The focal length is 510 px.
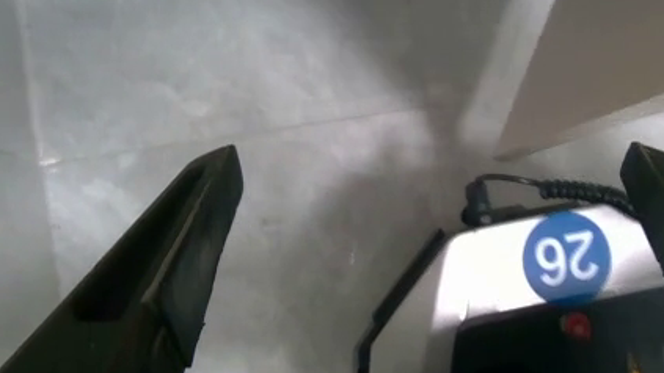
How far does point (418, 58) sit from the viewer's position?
77.2 centimetres

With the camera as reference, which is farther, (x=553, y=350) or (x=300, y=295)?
(x=300, y=295)

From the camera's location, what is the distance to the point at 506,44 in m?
0.770

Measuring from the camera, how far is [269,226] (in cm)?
76.2

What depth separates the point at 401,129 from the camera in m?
0.766

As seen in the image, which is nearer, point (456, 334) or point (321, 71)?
point (456, 334)

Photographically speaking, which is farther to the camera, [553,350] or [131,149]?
[131,149]

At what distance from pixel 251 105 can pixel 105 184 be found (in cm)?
23.3

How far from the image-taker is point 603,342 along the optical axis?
500mm

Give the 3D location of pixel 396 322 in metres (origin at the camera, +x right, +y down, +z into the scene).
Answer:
(0.066, 0.139, 0.517)

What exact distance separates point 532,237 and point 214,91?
1.642 feet

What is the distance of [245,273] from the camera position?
0.760m

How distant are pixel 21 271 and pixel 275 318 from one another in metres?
0.325

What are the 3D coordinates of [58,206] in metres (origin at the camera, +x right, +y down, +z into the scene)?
(-0.380, 0.028, 0.768)

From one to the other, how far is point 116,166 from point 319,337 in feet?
1.248

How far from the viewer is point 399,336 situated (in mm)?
514

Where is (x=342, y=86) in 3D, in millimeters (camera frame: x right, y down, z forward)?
(18, -149, 771)

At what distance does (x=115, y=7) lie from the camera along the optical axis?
0.780m

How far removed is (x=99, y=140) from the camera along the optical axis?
0.774 metres

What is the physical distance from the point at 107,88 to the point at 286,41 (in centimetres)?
26.4

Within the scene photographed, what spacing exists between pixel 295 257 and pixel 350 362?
0.174 metres
